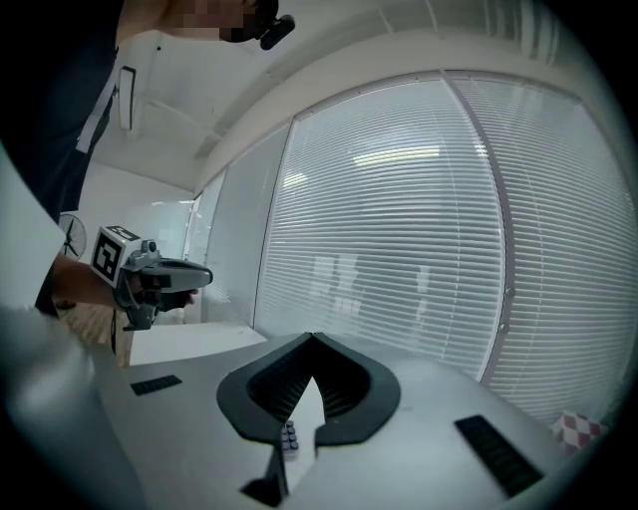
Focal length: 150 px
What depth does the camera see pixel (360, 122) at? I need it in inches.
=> Close to 22 inches.
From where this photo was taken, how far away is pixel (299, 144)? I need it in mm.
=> Depth: 749 millimetres.
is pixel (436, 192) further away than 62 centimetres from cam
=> no
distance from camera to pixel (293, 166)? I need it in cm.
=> It's 75 centimetres away.
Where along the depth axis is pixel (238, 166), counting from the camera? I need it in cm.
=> I'd estimate 115 centimetres.
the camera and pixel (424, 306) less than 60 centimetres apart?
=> yes
